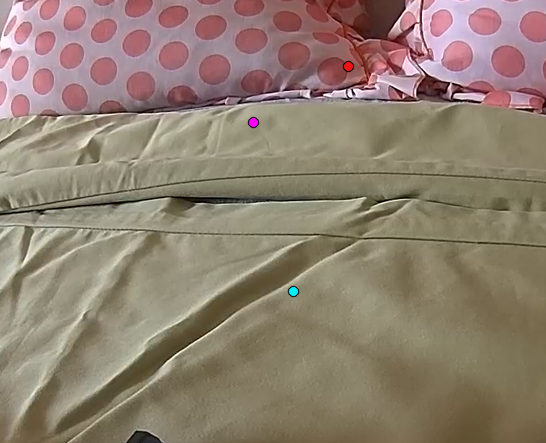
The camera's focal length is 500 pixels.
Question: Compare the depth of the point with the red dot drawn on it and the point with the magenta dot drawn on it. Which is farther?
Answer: I think the point with the red dot drawn on it.

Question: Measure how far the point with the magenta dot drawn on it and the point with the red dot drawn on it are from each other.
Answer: Close to 164 millimeters.

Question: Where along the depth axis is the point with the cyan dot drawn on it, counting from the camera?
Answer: Roughly 172 millimeters from the viewpoint.

